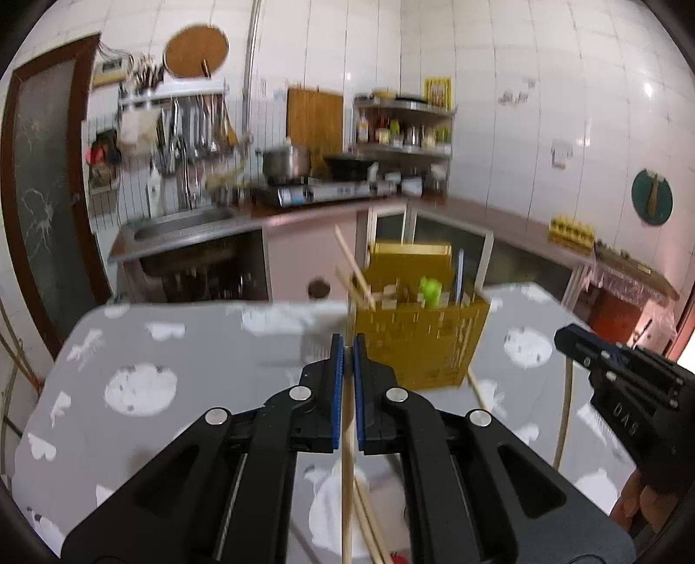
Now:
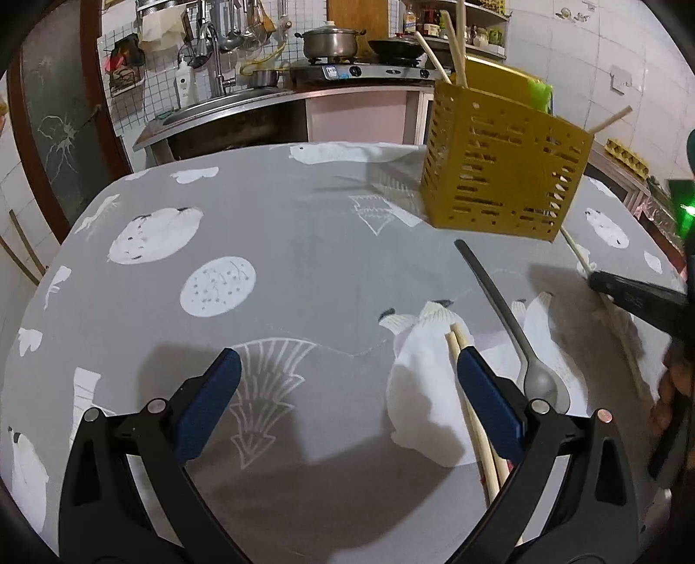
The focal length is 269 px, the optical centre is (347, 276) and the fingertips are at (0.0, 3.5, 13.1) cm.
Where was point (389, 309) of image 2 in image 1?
[310, 466]
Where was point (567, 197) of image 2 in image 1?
[468, 350]
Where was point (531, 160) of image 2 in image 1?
[425, 341]
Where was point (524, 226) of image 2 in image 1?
[430, 381]
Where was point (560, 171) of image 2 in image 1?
[456, 338]
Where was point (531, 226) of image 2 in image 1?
[436, 380]
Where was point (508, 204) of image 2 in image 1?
[412, 371]
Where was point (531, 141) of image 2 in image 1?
[424, 330]
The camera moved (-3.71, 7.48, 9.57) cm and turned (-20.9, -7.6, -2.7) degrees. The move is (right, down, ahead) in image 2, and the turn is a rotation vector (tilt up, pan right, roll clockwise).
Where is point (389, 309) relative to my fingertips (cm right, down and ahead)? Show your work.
Same point in image 1: (310, 466)
Lens distortion: too large to triangulate
Depth: about 17.3 cm
Right of the camera = (x - centre x) * depth / focal length = (389 - 347) * 17.3 / 269 = 2.7 cm
Down from the camera = (y - centre y) * depth / focal length = (309 - 276) * 17.3 / 269 = 2.1 cm
From the fingertips = (right, down, depth) - fingertips = (2.7, 2.1, 17.3) - (0.0, 3.5, 13.1) = (2.7, -1.4, 4.2) cm
Between the fingers? no
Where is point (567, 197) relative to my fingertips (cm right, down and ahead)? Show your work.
Same point in image 1: (468, 350)
Lens distortion: too large to triangulate
Depth: about 19.2 cm
Right of the camera: about 21.9 cm
Down from the camera: about -7.8 cm
From the fingertips = (right, down, depth) - fingertips = (21.9, -7.8, 19.2) - (0.0, 3.5, 13.1) = (21.9, -11.3, 6.1) cm
Between the fingers? no
